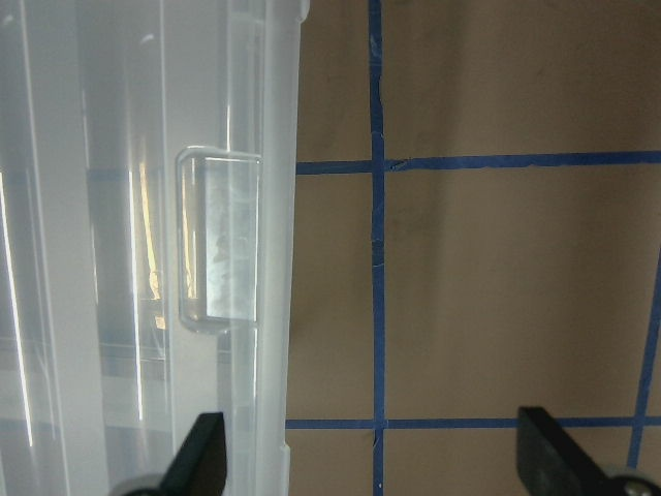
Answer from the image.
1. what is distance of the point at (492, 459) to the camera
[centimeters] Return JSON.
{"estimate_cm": 45.1}
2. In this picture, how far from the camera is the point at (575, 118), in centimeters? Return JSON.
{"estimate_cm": 37.0}
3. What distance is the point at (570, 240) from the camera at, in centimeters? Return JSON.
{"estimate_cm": 39.4}
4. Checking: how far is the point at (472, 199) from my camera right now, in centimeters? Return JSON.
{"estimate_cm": 38.9}
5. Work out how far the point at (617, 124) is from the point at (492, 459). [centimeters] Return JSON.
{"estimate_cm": 31.6}
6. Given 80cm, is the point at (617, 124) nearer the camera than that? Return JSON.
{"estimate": true}
